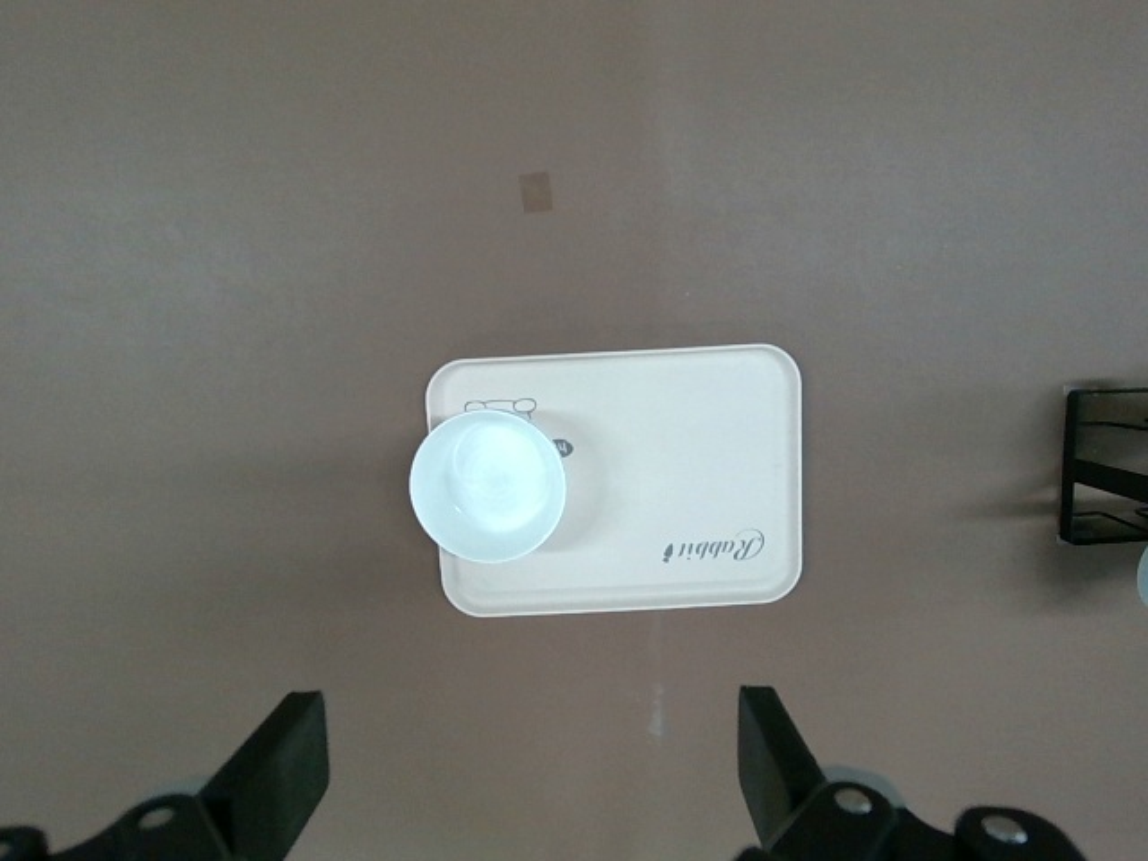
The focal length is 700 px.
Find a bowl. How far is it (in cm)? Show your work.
Position in the image: (488, 488)
Endpoints: (409, 487), (565, 487)
Apparent size = 565 − 409 = 156 px
Physical size ≈ 12.0 cm
Distance = focal length × physical size ÷ apparent size = 700 × 12.0 ÷ 156 = 53.8 cm
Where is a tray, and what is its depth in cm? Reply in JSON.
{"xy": [700, 465], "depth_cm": 58.2}
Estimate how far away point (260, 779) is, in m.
0.12
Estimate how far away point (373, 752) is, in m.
0.62
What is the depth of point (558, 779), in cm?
62.6
